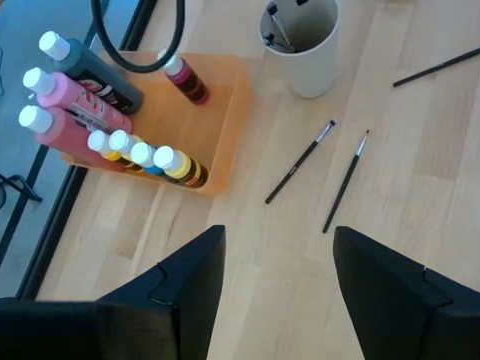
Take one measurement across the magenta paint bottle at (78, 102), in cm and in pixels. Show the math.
Physical size ≈ 16.1 cm
Endpoints: (24, 76), (131, 127)
Size in the image = √((131 - 24)² + (127 - 76)²) = 119 px
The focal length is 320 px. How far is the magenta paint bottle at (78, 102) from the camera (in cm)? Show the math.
Distance = focal length · physical size / size in the image = 320 · 16.1 / 119 = 43.3 cm
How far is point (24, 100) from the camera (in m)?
1.97
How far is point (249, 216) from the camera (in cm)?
43.2
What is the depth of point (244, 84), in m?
0.44
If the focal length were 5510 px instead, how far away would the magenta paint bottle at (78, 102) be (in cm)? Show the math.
Distance = focal length · physical size / size in the image = 5510 · 16.1 / 119 = 745.5 cm
